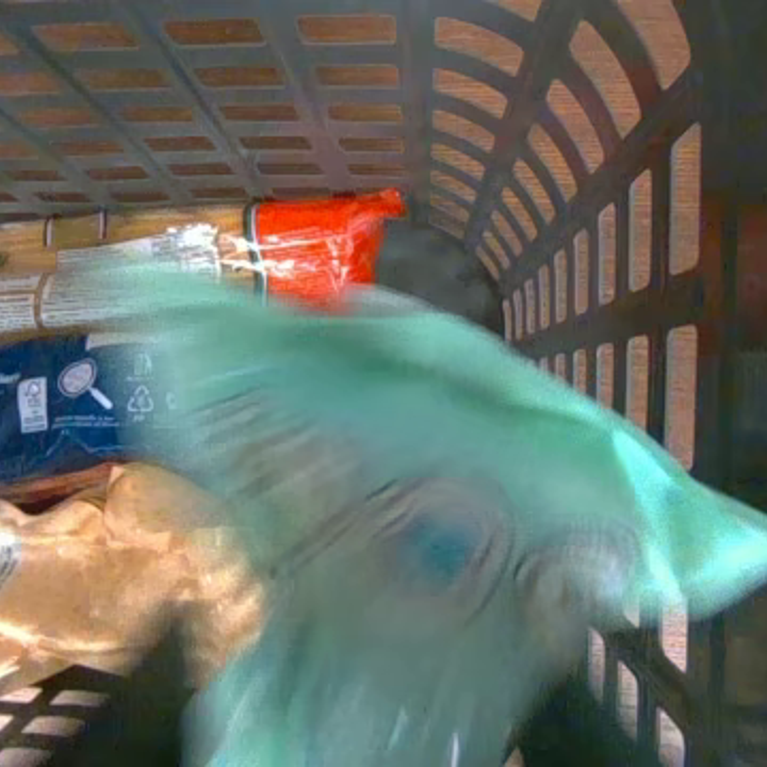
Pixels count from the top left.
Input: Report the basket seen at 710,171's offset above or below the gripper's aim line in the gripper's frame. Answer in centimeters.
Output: It's 5.6 cm up in the gripper's frame.
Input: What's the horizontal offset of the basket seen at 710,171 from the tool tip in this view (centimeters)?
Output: It comes to 5.8 cm to the right.
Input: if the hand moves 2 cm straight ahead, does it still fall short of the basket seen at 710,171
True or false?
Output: True.
